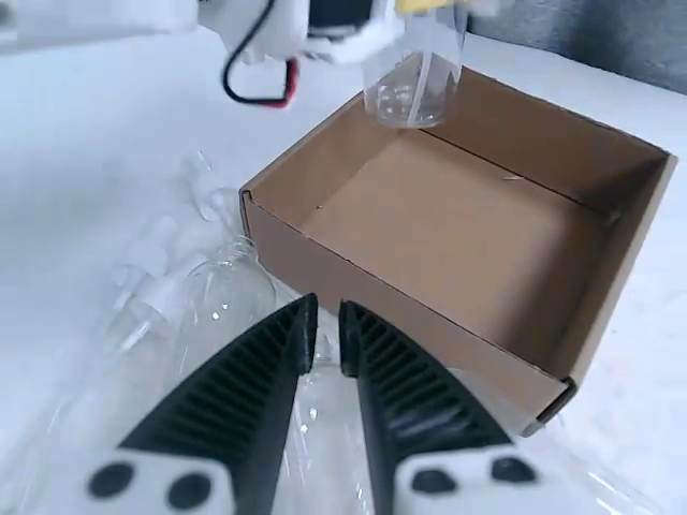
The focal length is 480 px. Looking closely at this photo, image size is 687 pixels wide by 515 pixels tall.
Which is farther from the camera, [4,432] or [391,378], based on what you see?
[4,432]

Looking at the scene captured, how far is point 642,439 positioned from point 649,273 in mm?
105

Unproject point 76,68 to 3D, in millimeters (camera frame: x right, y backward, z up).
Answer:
(-223, -391, 153)

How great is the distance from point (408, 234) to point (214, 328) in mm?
123

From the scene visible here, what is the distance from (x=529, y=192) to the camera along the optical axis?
31.6 centimetres

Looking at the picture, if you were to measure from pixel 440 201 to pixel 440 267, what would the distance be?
0.053 meters

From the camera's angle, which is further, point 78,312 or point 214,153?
point 214,153

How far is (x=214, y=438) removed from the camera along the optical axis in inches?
3.42

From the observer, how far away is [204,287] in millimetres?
258

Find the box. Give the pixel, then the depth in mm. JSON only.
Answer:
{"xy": [451, 225], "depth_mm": 295}

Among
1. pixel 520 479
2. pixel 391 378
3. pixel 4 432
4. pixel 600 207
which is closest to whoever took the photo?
pixel 520 479

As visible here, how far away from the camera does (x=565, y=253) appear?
286 millimetres

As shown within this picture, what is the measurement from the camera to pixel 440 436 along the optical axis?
0.285 feet

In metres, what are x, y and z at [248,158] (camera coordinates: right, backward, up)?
(-0.072, -0.333, 0.069)

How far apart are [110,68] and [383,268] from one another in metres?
0.294

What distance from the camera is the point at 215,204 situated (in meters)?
0.302

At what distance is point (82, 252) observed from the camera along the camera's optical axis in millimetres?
262

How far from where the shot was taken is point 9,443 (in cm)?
19.6
